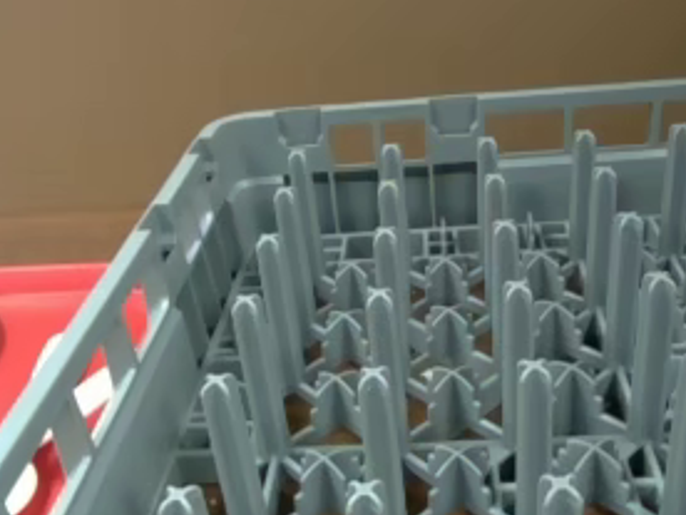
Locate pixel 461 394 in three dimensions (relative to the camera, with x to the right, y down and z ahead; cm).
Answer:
(5.3, 6.1, 35.7)

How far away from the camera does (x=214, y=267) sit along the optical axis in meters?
0.45

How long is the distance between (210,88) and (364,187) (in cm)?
16.6

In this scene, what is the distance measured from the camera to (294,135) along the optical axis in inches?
19.77

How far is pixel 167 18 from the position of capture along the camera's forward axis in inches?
22.97

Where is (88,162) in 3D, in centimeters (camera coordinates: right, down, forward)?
(-19.8, -7.4, 64.1)

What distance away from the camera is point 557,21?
0.56 m

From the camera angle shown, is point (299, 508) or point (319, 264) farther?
point (319, 264)

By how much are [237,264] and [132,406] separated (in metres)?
0.18

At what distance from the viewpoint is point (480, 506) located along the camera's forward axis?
0.31 meters

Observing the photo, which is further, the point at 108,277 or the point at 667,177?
the point at 667,177

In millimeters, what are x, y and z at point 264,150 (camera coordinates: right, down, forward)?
(-48, -66, 505)

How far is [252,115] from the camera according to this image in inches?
19.57

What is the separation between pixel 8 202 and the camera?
66.3cm

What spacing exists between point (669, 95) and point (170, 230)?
0.30 m

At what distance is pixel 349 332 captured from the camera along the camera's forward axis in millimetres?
409

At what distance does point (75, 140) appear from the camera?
2.076 feet

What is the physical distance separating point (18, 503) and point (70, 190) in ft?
1.14

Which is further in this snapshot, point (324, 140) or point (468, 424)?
point (324, 140)

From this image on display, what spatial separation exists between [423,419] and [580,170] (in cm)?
16.7

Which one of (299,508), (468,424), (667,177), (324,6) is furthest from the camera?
(324,6)

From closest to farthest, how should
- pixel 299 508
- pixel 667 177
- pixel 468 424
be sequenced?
pixel 299 508 → pixel 468 424 → pixel 667 177

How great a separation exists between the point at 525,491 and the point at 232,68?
40.9cm
